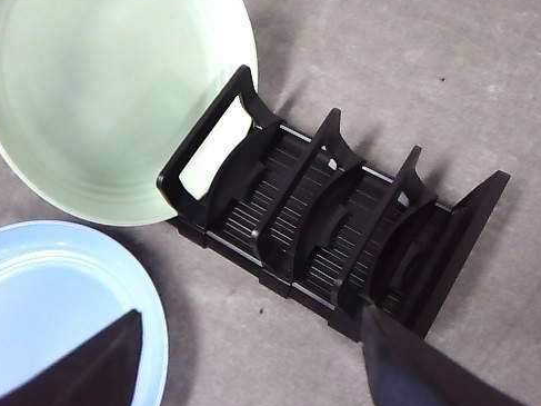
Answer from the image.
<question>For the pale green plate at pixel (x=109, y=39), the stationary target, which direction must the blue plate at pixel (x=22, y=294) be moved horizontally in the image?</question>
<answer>right</answer>
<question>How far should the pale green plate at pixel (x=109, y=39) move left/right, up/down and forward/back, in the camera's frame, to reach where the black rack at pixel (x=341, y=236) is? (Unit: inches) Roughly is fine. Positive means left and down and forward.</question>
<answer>(-6, 5, 1)</answer>
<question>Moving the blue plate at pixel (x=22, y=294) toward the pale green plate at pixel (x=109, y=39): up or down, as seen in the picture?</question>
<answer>up</answer>
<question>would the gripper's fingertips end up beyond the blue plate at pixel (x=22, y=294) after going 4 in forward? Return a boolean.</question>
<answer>False</answer>
